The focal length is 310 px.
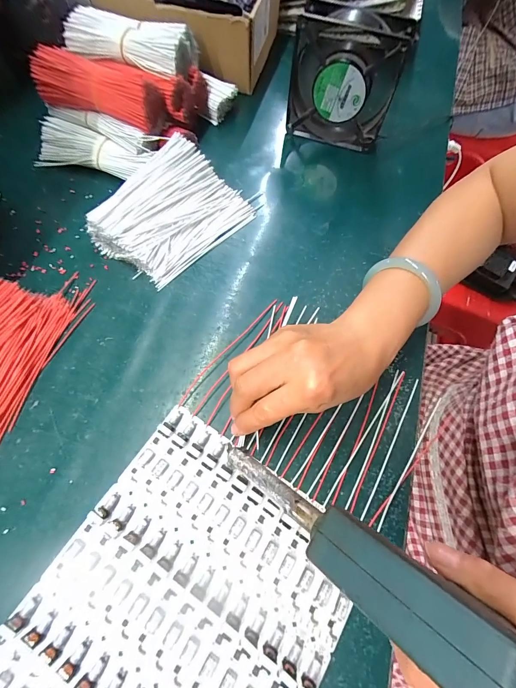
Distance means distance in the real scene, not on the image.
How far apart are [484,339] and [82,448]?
74.4 cm

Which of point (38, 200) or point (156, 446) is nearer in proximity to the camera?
point (156, 446)

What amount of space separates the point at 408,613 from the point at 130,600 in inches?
7.58

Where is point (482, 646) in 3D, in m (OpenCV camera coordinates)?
(0.072, 0.098, 0.099)

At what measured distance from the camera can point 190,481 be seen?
9.66 inches

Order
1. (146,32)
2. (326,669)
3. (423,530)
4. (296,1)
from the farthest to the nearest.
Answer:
(296,1)
(146,32)
(423,530)
(326,669)

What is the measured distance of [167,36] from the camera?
0.32 metres

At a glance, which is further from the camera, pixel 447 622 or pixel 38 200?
pixel 38 200

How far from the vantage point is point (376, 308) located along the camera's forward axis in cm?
24.7

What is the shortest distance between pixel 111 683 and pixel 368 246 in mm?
422

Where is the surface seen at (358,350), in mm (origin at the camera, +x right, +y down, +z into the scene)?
(73, 5, 225)

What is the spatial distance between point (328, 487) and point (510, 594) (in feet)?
0.39

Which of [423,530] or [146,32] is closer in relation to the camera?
[423,530]

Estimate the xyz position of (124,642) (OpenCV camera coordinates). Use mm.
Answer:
(-89, 200, 206)

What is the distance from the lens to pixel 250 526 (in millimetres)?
236

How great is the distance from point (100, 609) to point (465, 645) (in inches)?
8.81

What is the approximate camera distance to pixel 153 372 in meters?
0.28

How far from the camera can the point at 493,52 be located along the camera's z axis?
705mm

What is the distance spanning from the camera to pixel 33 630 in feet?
0.66

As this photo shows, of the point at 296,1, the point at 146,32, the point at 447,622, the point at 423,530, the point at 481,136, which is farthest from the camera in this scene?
the point at 481,136

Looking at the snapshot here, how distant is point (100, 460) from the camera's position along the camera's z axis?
250 mm

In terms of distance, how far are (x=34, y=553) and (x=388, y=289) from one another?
33.4 cm

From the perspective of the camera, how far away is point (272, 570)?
0.23 metres
